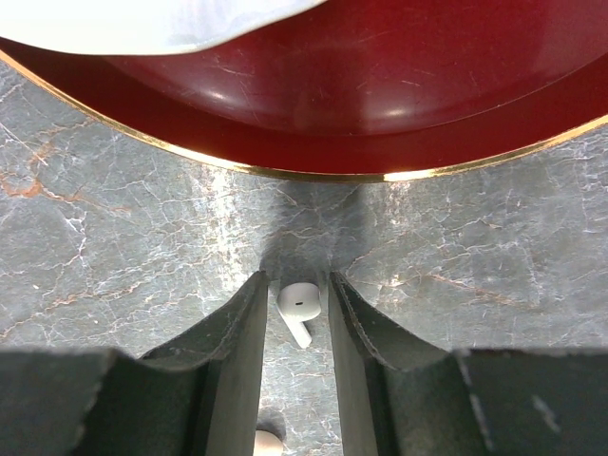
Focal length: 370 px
> What's nearer the camera in this picture, the surface at x=359, y=369 or the surface at x=338, y=69?
The surface at x=359, y=369.
> What's nearer the camera in this picture, the surface at x=46, y=26 or the surface at x=138, y=261?
The surface at x=46, y=26.
> What's nearer the camera in this picture, the surface at x=355, y=368 or the surface at x=439, y=272?
The surface at x=355, y=368.
> Camera-to-surface at x=427, y=221 range? Answer in cm.
Around 14.1 cm.
> How far from the surface at x=338, y=69 is the surface at x=138, y=261? Answer in cm.
Around 10.9 cm.
> The surface at x=427, y=221 to the surface at x=46, y=26, how far? Answer in cm.
Around 12.8 cm.
